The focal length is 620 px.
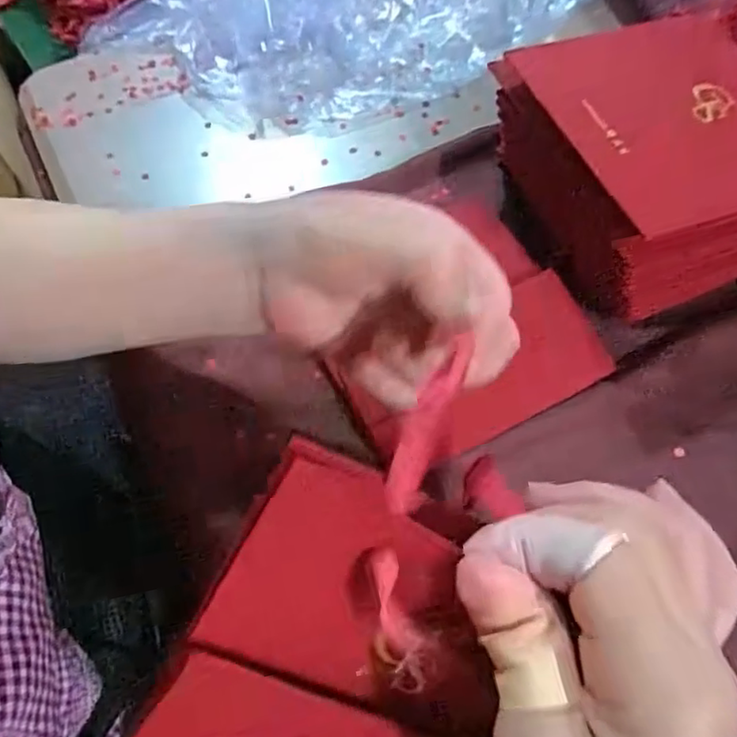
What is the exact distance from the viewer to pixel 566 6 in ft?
1.617

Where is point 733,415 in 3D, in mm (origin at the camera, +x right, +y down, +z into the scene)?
(193, 26, 340)

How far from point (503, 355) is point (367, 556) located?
0.105m

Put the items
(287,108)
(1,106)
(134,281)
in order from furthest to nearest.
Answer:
1. (1,106)
2. (287,108)
3. (134,281)

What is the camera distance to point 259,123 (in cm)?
43.6

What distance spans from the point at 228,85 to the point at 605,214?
278mm

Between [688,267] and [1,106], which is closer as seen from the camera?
[688,267]

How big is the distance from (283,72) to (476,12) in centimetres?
15.4

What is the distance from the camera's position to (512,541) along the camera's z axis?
177 millimetres

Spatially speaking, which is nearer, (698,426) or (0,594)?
(0,594)

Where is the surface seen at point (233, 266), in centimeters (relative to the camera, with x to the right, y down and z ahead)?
(-5.9, -4.3, 26.9)

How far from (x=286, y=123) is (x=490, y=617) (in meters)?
0.367

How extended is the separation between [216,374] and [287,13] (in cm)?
27.2

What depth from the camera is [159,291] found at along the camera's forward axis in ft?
0.948

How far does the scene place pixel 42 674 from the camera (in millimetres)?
245

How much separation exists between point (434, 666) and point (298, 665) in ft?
0.152

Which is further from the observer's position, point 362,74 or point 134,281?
point 362,74

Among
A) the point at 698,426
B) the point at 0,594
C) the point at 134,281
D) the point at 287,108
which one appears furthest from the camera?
the point at 287,108

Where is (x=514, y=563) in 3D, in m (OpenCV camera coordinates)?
(0.041, 0.055, 0.173)

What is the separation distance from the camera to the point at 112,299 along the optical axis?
296mm

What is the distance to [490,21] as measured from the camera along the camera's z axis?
1.578ft

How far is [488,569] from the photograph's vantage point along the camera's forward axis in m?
0.175

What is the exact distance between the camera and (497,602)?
0.172 meters
